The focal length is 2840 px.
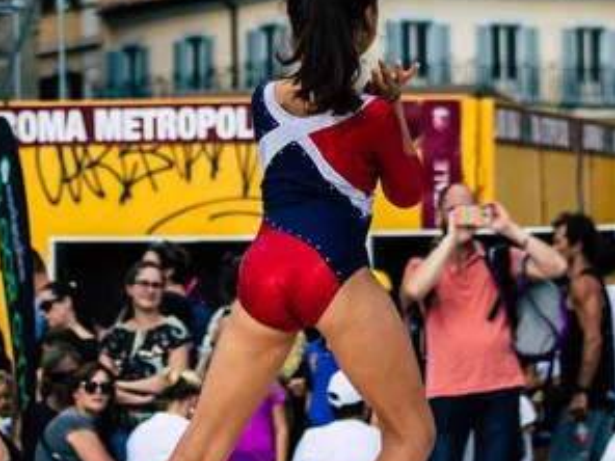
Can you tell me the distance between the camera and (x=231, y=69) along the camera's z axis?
70667mm

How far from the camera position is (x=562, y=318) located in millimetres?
13619

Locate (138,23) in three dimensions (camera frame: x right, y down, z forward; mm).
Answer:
(-4297, -5246, 72033)

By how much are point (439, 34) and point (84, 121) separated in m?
48.4

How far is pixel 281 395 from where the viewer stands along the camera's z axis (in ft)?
46.6

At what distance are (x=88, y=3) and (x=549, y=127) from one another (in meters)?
42.5

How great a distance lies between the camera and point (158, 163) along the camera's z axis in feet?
85.4

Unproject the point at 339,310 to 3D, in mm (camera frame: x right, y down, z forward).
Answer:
(87, 217, 7706)

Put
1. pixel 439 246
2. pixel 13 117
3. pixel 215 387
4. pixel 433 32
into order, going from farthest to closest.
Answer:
pixel 433 32
pixel 13 117
pixel 439 246
pixel 215 387

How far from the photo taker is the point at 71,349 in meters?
14.3

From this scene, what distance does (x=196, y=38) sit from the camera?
234 ft

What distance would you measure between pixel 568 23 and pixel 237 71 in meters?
9.80

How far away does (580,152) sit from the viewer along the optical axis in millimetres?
31487

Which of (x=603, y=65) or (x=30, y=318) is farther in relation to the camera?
(x=603, y=65)

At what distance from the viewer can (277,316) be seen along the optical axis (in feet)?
25.4

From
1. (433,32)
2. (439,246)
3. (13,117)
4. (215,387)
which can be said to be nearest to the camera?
(215,387)

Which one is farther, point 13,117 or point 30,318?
point 13,117

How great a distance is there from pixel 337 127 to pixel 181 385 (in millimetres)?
6014

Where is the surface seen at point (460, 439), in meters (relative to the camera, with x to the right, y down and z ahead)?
(0.71, 0.97, 13.18)

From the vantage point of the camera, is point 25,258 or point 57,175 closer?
point 25,258

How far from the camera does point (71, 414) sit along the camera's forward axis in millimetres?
13509

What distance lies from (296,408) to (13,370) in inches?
75.3

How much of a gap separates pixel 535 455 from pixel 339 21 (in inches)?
265
